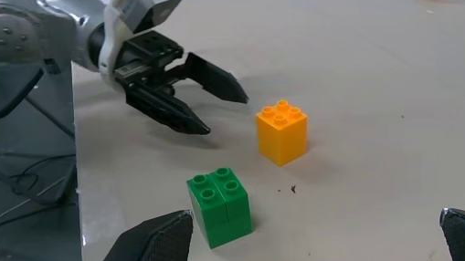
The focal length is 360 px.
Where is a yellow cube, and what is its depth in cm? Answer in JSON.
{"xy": [282, 123], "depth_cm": 27.7}
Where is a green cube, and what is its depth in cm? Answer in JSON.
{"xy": [219, 198], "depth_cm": 21.9}
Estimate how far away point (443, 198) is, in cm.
25.9
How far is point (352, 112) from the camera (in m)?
0.357
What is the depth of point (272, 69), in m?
0.435
